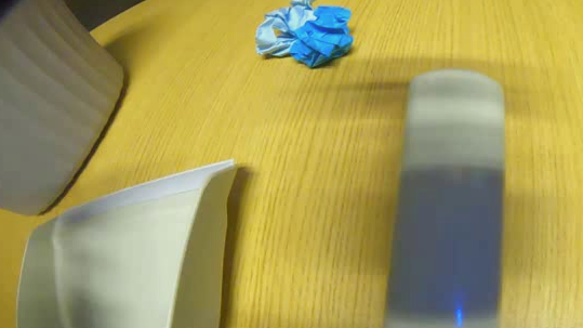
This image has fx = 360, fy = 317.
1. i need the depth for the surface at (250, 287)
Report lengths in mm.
161 mm.
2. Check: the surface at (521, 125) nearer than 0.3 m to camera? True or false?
True.
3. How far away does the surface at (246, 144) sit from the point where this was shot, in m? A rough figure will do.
0.21 m.
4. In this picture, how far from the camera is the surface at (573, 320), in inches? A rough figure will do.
4 in.
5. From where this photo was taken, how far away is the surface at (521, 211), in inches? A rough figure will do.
5 in.
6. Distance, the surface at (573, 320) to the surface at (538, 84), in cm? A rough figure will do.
15 cm.
